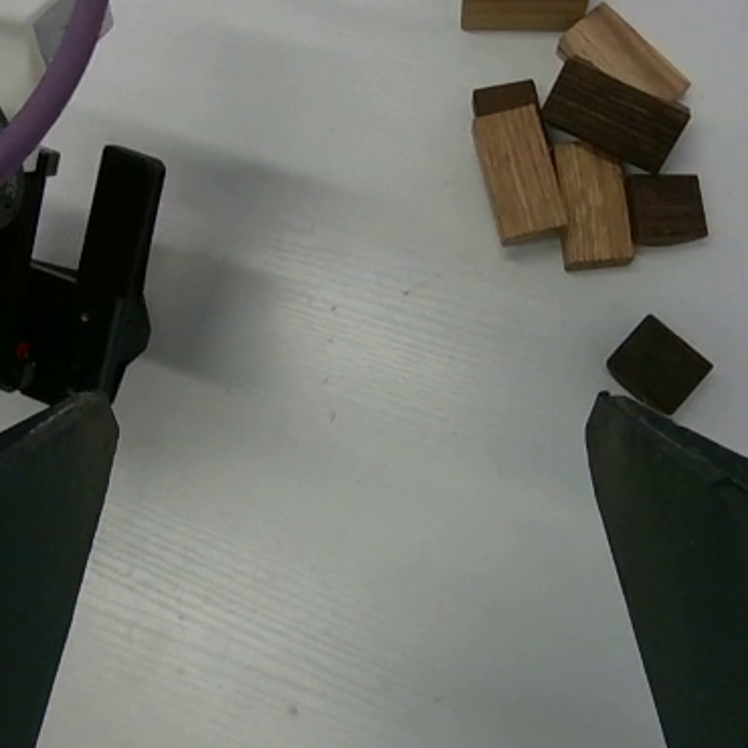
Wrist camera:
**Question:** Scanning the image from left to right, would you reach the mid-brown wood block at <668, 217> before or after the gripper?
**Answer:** after

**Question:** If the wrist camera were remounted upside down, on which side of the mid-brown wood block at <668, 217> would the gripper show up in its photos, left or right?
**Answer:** right

